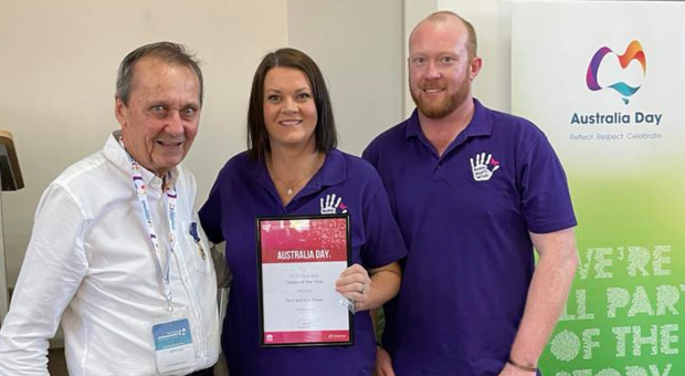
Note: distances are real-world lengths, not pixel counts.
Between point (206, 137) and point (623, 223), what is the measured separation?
2.30m

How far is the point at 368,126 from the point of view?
9.55 feet

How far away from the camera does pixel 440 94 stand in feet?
6.17

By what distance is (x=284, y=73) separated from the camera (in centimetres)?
176

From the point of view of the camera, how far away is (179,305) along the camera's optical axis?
1.52 m

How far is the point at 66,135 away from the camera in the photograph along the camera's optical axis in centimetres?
320

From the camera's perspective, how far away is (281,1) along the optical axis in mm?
3477

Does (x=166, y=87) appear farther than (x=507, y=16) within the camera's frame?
No

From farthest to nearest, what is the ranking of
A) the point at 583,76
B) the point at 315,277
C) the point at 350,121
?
the point at 350,121
the point at 583,76
the point at 315,277

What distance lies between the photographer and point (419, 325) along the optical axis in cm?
187

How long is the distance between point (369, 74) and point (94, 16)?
1611mm

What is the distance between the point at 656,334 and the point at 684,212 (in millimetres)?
556

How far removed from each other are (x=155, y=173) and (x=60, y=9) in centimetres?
211

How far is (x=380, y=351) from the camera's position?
77.7 inches

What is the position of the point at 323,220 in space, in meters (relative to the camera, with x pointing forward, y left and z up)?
(1.63, 0.06, -0.09)

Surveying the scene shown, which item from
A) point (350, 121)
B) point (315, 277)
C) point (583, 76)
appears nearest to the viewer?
point (315, 277)

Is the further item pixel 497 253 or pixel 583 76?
pixel 583 76

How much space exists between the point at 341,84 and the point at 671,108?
62.2 inches

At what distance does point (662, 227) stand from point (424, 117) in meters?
1.33

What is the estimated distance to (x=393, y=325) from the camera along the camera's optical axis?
1962 millimetres

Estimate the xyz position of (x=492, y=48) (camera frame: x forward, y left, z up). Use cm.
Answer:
(250, -66, 62)

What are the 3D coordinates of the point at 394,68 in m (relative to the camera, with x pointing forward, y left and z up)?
(2.69, -0.25, 0.57)

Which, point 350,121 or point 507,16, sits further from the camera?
point 350,121
